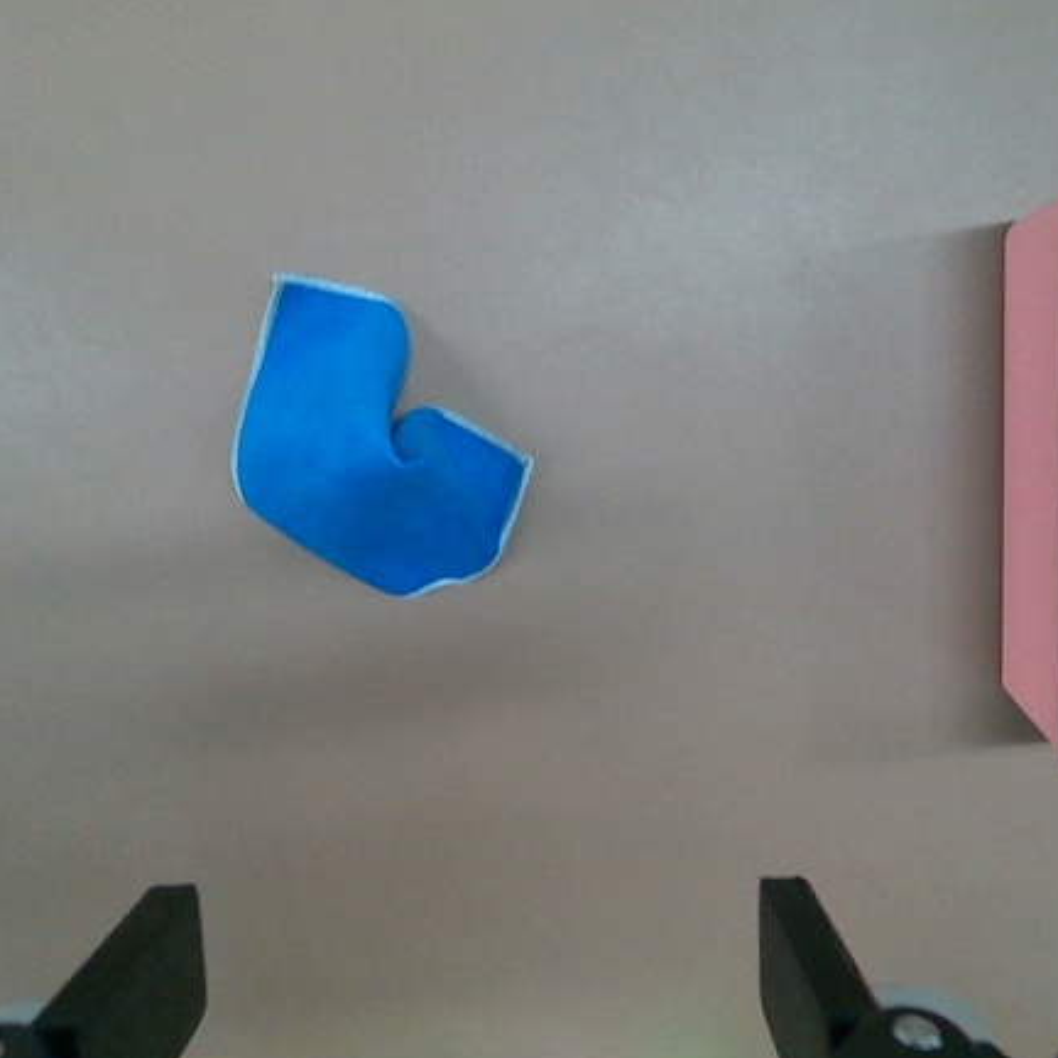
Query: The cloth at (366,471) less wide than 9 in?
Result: Yep.
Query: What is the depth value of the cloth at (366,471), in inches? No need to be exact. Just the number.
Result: 21
